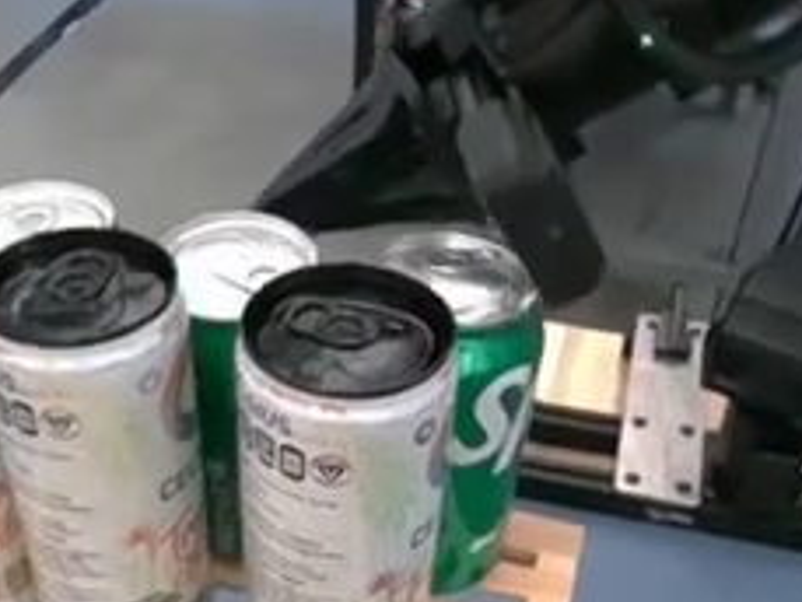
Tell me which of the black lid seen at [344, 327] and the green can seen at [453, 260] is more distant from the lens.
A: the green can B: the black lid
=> A: the green can
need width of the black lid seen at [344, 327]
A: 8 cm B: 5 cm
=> B: 5 cm
